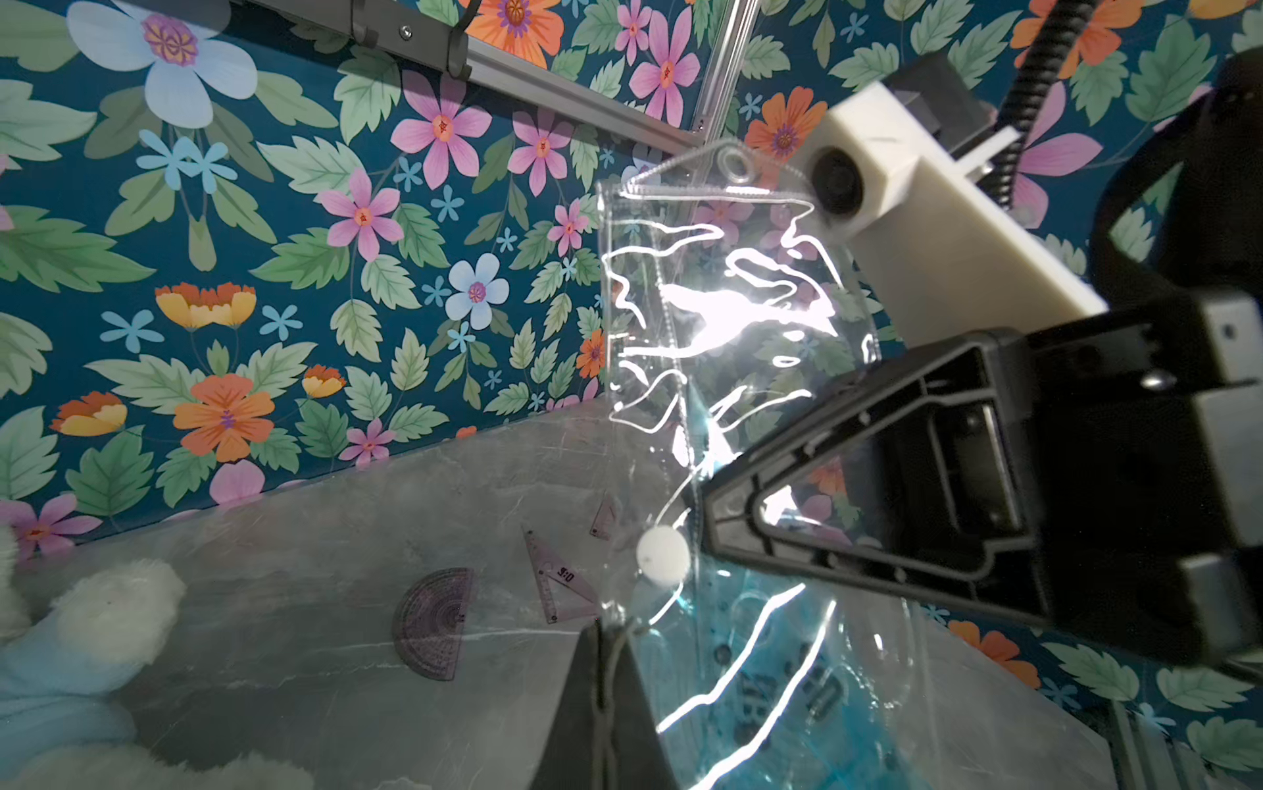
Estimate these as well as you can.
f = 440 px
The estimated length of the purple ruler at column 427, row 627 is three inches.
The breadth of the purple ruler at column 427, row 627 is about two inches.
